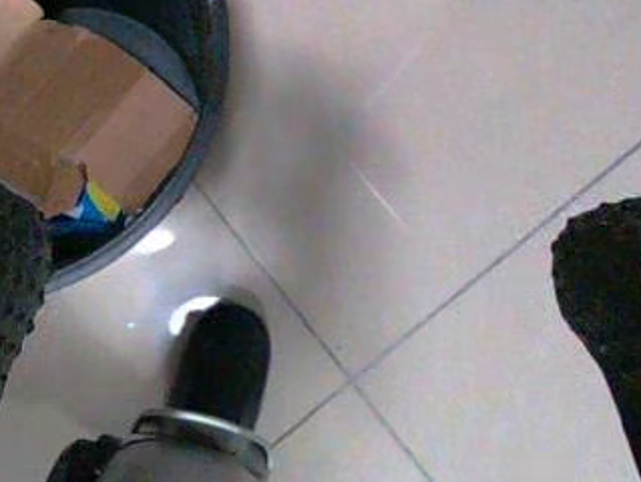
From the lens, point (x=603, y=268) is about 0.097 m away.
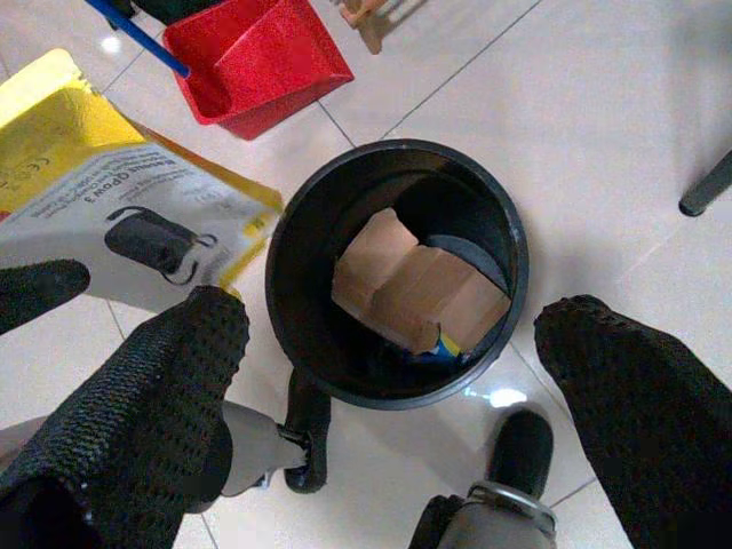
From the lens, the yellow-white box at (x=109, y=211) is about 0.213 m away.
